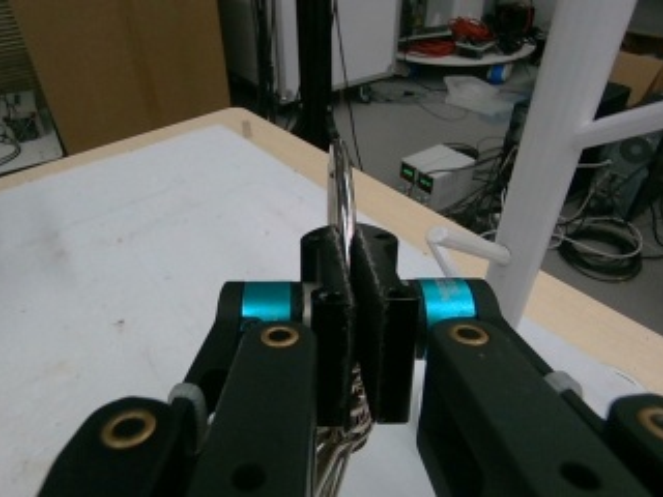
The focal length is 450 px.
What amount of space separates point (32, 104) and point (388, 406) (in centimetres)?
239.4

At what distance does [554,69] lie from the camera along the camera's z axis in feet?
0.492

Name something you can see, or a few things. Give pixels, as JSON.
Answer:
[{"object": "thin ring", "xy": [340, 187]}]

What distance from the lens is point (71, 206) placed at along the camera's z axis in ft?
1.568

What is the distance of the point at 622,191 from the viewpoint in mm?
1518

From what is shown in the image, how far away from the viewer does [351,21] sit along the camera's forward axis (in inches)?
87.68

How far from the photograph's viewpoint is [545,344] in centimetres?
32.6

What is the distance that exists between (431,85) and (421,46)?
0.834ft

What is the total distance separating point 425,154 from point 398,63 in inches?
50.82

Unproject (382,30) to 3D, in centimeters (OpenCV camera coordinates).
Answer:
(26.5, -115.6, 239.6)

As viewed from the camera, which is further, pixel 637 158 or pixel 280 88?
pixel 280 88

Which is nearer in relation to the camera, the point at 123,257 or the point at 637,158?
the point at 123,257

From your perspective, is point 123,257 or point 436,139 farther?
point 436,139

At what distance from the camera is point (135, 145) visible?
632 mm

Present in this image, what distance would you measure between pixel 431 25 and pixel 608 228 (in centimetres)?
180.2

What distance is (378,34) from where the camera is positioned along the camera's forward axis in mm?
2392

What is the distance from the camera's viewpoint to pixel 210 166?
0.545 m

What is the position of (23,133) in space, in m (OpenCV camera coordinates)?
(-1.348, -0.505, 1.867)
